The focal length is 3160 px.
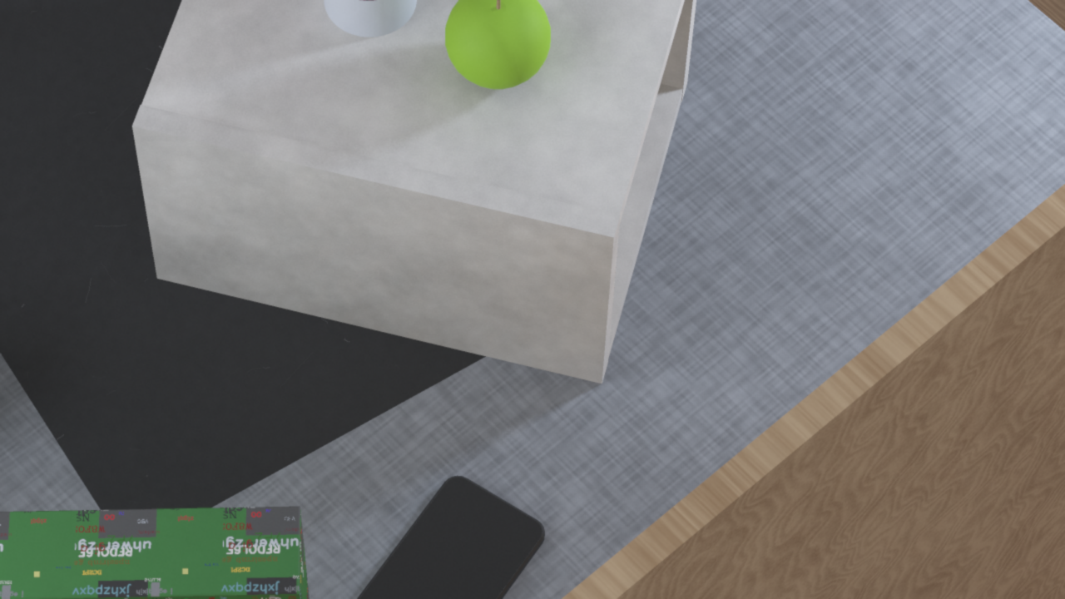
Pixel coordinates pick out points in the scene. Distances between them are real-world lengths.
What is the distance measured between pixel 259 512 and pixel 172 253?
0.393m

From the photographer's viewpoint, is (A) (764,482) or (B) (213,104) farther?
(B) (213,104)

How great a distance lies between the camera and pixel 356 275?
207.8cm

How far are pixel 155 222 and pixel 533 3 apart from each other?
30.4 cm

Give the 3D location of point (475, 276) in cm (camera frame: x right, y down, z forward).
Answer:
(-3.7, -1.5, 203.9)

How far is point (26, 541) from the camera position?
68.99 inches

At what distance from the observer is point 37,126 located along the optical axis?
7.256ft

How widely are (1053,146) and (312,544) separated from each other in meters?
0.598

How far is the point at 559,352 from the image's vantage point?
6.877 feet

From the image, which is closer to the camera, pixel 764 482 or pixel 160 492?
pixel 764 482

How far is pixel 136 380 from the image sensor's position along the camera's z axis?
211.2 cm

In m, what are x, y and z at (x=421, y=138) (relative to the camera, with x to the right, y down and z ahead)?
(-0.070, -0.101, 1.989)

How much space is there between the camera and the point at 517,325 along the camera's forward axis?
6.825 ft

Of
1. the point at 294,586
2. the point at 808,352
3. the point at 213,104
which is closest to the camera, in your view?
the point at 294,586

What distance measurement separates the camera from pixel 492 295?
80.90 inches

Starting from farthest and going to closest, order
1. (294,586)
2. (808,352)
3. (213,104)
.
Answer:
(808,352) → (213,104) → (294,586)

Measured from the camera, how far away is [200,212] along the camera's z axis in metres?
2.060

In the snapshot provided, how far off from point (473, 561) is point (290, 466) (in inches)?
5.53

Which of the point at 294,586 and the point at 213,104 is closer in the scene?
the point at 294,586

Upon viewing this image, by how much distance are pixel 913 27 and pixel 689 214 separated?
23.0 centimetres

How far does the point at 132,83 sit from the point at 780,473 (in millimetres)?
663

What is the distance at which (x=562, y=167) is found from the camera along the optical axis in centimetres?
198.0

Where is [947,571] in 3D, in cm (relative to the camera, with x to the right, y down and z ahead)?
(29.4, 19.3, 224.4)
